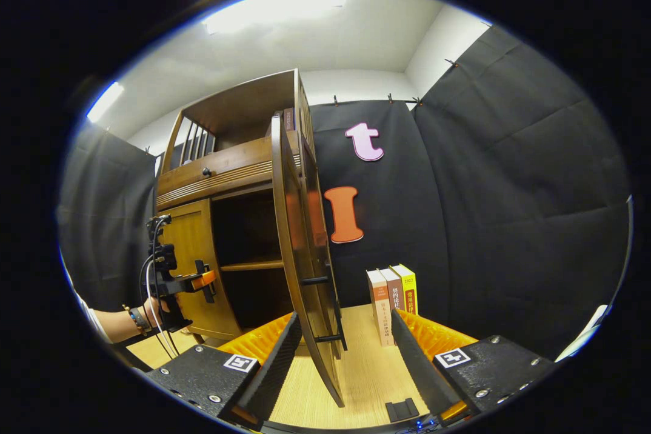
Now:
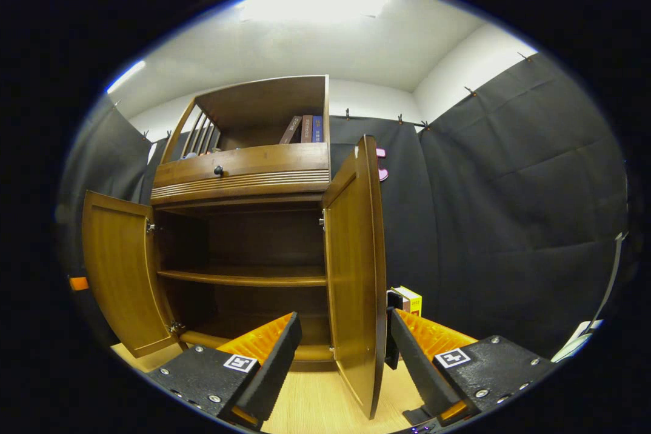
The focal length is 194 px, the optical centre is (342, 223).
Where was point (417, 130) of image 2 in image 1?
[409, 106]
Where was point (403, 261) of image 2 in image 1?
[409, 238]
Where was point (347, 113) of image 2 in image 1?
[334, 99]
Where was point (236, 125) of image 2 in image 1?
[229, 127]
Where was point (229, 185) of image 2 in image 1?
[218, 182]
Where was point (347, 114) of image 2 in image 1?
[335, 101]
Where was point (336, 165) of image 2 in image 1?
[330, 151]
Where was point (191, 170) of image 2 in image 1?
[186, 175]
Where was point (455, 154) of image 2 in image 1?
[449, 125]
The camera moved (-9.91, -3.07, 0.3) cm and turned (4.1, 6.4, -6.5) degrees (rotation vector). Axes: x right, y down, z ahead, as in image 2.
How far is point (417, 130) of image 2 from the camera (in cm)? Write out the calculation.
Same point in image 1: (409, 106)
Lens distortion: too large to triangulate
Estimated depth: about 120.3 cm
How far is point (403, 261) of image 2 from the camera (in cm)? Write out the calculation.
Same point in image 1: (409, 238)
Lens distortion: too large to triangulate
Estimated depth: about 95.5 cm
